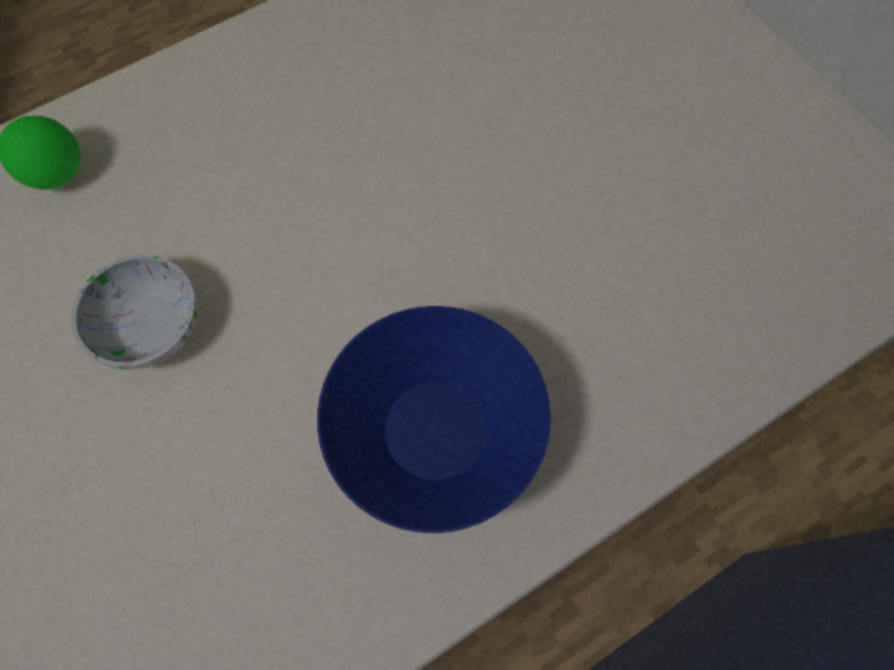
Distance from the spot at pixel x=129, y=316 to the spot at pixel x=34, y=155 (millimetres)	141 millimeters
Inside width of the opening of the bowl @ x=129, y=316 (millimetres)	80 millimeters
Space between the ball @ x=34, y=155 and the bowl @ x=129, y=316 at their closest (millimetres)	96 millimeters
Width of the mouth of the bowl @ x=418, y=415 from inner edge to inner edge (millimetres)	145 millimeters
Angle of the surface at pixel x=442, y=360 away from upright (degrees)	41 degrees
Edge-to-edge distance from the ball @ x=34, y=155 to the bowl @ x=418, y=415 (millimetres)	279 millimeters
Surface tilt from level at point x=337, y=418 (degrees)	51 degrees
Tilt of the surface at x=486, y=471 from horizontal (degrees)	49 degrees
